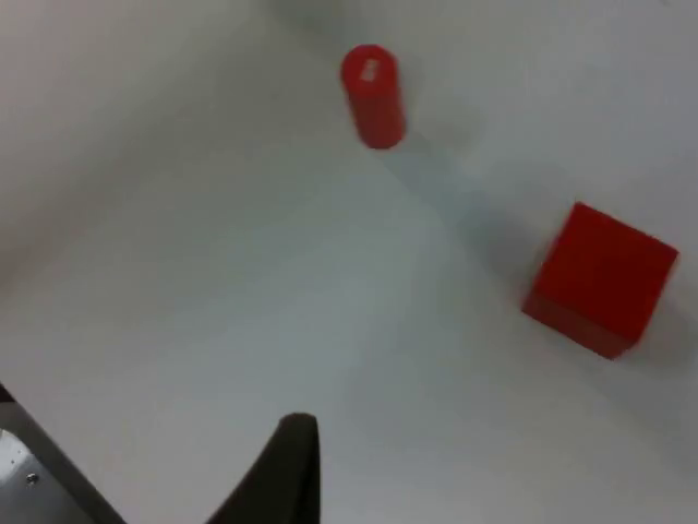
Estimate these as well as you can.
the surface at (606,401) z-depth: 0.33 m
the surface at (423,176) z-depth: 0.38 m
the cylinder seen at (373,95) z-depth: 0.33 m
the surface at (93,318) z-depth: 0.37 m
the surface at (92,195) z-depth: 0.40 m
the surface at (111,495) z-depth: 0.34 m
